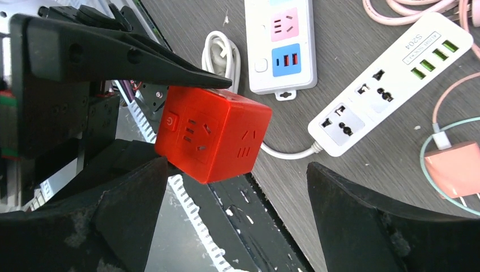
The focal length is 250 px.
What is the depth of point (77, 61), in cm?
10.3
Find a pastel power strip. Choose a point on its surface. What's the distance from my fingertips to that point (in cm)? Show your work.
Where the fingertips would meet: pixel (236, 164), depth: about 14.9 cm
Pastel power strip: pixel (279, 19), depth: about 28.6 cm
Ahead = object depth - fingertip depth = 28.6 - 14.9 = 13.7 cm
Right of the fingertips: about 4.8 cm
Down from the fingertips: about -15.4 cm
Distance = sqrt(ahead^2 + right^2 + down^2) = sqrt(13.7^2 + 4.8^2 + (-15.4)^2) = 21.2 cm
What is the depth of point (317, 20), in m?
0.294
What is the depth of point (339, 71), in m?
0.285
